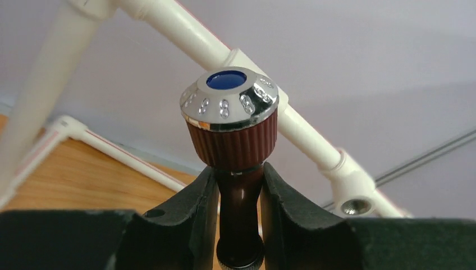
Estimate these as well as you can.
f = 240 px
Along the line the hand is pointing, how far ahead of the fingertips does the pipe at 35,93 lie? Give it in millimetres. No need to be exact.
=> 65
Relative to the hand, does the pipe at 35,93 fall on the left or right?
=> left
